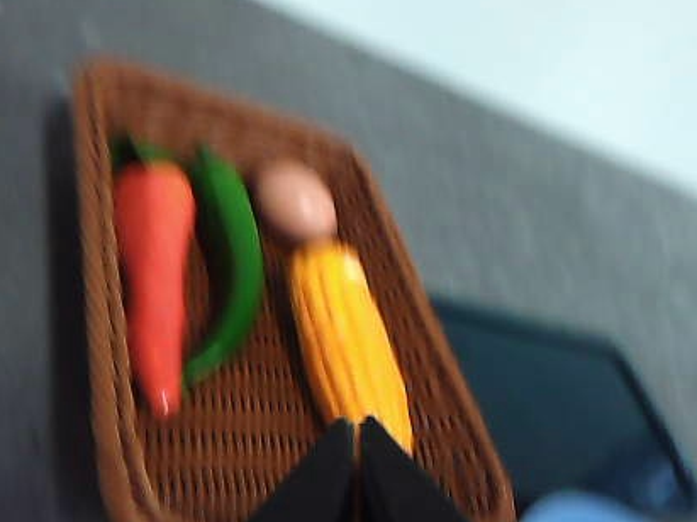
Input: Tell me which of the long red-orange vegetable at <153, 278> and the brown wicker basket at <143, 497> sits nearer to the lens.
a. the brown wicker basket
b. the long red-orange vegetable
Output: a
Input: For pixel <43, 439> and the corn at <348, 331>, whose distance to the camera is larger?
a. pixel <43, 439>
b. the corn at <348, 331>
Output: b
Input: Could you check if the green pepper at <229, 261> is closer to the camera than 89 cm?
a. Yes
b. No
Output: a
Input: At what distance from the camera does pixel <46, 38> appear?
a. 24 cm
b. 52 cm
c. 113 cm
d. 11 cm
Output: b
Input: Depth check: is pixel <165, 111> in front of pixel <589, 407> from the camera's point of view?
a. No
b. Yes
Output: b
